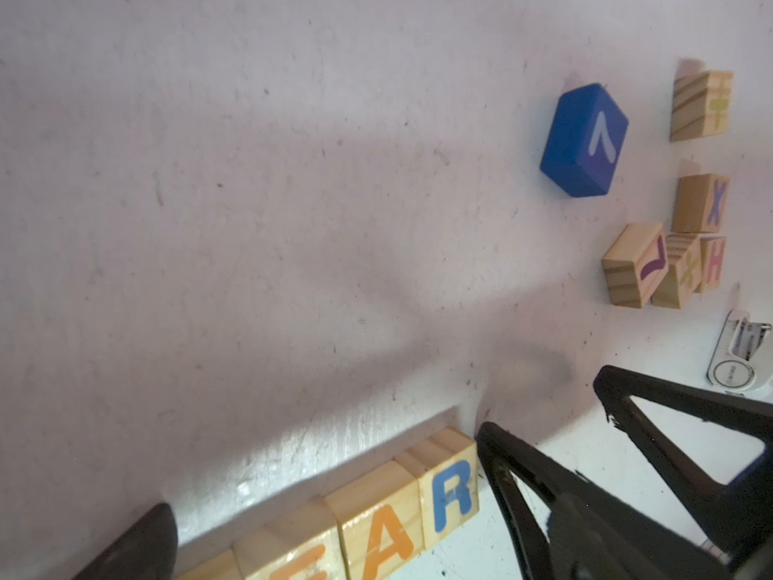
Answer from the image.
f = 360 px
I want to know how far the block near column 590, row 123 is from the camera. Roughly is fine. Tell me briefly.

0.14 metres, roughly.

How wide is the block near column 590, row 123 from the gripper's point of view? Roughly is fine. Tell me briefly.

My estimate is 0.03 metres.

